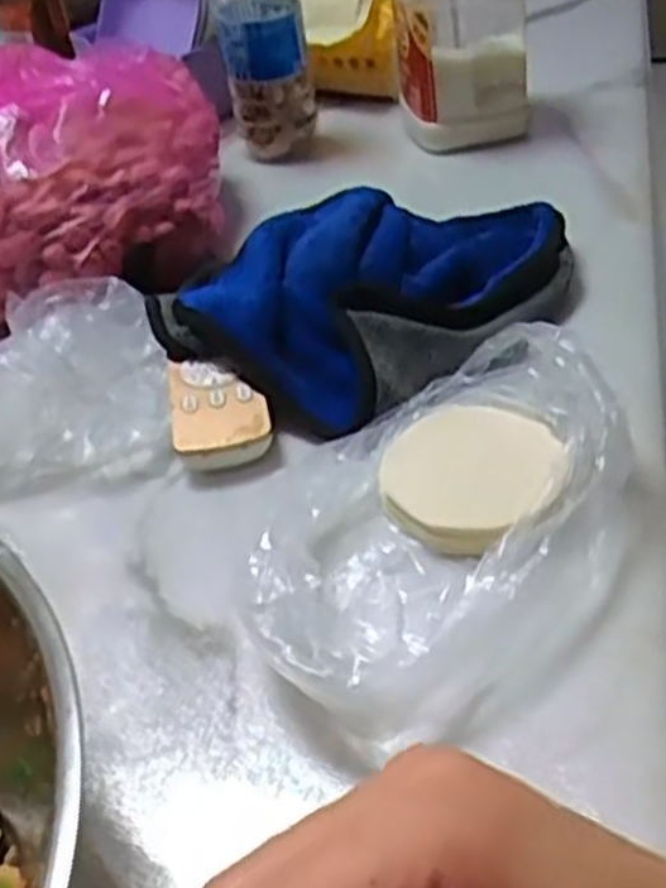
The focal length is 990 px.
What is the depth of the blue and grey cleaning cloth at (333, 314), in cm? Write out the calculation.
Endpoints: (146, 311), (572, 258)
Real size ≈ 24.1 cm
Apparent size = sqrt((572 - 146)^2 + (311 - 258)^2) = 429 px
Depth = focal length * real size / apparent size = 990 * 24.1 / 429 = 55.6 cm
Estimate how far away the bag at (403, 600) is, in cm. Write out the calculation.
Endpoints: (261, 651), (626, 419)
Real size ≈ 17.5 cm
Apparent size = sqrt((626 - 261)^2 + (651 - 419)^2) = 432 px
Depth = focal length * real size / apparent size = 990 * 17.5 / 432 = 40.1 cm
